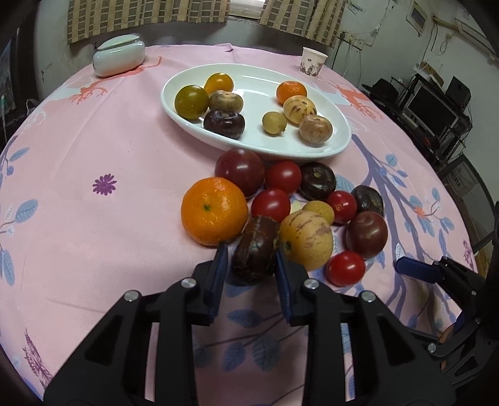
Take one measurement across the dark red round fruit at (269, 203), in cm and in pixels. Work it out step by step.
Physical size: about 2.8 cm
Opposite edges: (254, 199), (290, 209)
Size in the image = sqrt((290 - 254)^2 + (209 - 199)^2) = 37 px
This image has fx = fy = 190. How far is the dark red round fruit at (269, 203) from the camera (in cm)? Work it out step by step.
Depth = focal length * physical size / size in the image = 190 * 2.8 / 37 = 14.4 cm
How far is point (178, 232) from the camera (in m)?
0.13
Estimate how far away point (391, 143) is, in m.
0.31
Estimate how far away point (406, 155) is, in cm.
29.6
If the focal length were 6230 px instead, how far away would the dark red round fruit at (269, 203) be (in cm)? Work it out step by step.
Depth = focal length * physical size / size in the image = 6230 * 2.8 / 37 = 471.5 cm
